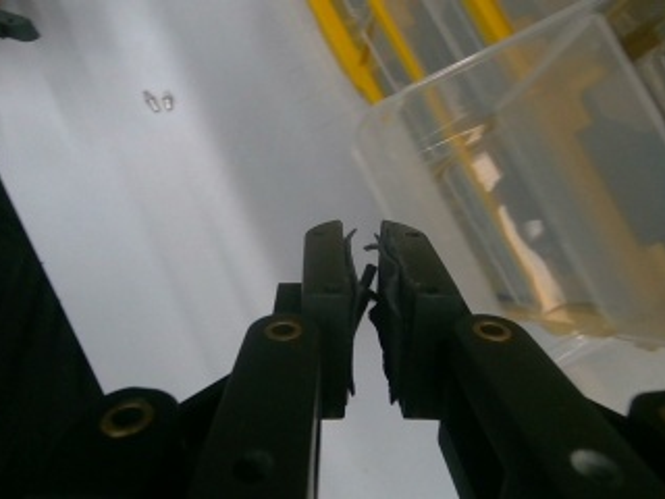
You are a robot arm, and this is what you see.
**What's the straight distance from pixel <44, 312> over to pixel <165, 117>? Use cm. Digits only.**
23.2

**Camera distance of pixel <44, 312>? Use cm. Digits only.**
44.9

**What's the distance to pixel <165, 117> from the camera position? Use cm. Digits only.**
41.8

**How far does the camera sit from pixel <235, 138>? Use cm. Digits only.**
42.1

